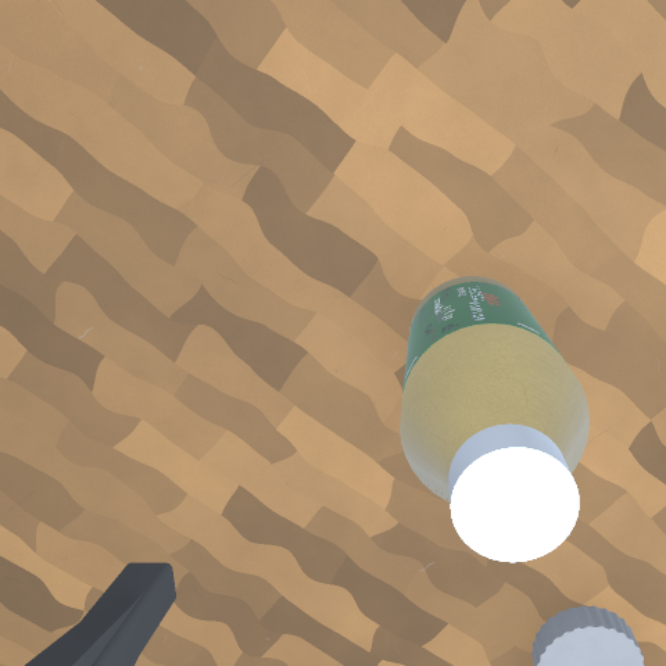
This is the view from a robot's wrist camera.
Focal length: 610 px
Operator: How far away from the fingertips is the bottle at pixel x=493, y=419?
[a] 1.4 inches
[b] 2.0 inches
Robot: [b] 2.0 inches
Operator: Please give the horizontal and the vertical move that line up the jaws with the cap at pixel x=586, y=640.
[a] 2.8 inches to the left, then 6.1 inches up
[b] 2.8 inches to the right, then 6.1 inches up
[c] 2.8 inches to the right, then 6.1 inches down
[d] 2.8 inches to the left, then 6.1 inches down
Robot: [c] 2.8 inches to the right, then 6.1 inches down
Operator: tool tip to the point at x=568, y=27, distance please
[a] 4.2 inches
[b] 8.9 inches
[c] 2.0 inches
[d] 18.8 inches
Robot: [b] 8.9 inches
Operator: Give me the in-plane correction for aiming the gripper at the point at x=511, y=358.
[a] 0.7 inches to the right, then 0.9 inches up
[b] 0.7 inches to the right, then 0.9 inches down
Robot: [a] 0.7 inches to the right, then 0.9 inches up
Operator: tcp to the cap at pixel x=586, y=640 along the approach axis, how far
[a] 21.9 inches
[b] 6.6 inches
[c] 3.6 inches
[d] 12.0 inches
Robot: [b] 6.6 inches
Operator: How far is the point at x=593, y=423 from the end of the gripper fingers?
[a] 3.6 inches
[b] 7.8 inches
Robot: [b] 7.8 inches
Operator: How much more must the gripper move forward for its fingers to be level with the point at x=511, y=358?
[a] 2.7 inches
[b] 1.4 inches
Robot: [a] 2.7 inches
